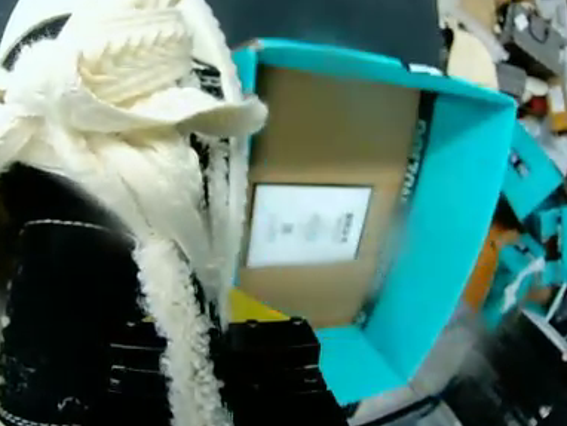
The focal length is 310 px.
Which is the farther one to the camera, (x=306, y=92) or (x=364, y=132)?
(x=364, y=132)

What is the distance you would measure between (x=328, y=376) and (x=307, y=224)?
22.7 centimetres

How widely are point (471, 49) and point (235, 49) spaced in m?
1.22

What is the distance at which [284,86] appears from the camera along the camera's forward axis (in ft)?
1.06

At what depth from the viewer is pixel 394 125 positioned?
15.22 inches

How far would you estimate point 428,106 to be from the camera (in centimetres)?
37.3

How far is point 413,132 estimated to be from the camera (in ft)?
1.31

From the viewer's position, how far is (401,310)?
1.415 feet

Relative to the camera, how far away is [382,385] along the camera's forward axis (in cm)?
40.6

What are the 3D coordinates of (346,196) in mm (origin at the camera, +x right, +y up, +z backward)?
(84, 20, -411)

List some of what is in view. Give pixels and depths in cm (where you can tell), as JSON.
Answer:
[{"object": "shoe", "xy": [97, 140]}, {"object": "shoebox", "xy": [336, 198], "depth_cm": 40.8}]

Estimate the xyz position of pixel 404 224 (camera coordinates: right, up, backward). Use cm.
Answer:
(17.4, -2.0, -42.7)

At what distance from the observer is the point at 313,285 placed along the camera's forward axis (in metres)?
0.46

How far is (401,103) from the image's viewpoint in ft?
1.23

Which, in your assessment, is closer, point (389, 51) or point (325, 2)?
point (325, 2)

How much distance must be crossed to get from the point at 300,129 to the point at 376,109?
10.6 centimetres

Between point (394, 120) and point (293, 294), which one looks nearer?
point (394, 120)

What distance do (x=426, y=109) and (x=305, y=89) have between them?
0.577ft
